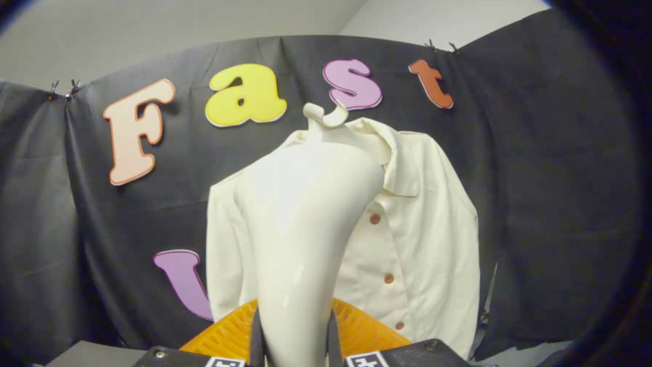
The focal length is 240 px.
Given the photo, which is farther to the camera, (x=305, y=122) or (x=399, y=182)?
(x=305, y=122)

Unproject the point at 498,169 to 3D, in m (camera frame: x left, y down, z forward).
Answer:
(-0.707, -0.077, 0.778)

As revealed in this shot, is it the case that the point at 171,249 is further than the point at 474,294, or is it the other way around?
the point at 171,249

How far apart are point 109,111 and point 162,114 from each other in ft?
0.651

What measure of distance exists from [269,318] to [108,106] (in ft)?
2.633

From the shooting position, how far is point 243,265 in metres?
0.251

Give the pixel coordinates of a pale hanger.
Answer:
[324,120]

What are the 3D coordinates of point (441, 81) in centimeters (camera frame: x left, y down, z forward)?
(-50.0, -49.5, 83.6)

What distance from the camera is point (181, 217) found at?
1.700 ft

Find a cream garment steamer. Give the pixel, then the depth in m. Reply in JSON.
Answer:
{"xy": [305, 231], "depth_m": 0.109}

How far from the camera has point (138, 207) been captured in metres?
0.477

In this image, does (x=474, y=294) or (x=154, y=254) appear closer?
(x=474, y=294)

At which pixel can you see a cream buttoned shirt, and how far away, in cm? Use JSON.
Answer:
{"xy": [421, 238], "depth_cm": 30.9}

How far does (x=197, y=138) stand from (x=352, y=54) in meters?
0.629

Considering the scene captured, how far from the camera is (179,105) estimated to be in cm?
53.9

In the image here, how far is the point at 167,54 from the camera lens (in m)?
0.547

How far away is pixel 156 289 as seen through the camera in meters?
0.470

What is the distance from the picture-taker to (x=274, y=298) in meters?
0.099

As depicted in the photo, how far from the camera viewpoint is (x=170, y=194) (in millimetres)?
510

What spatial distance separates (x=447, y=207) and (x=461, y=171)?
568 mm
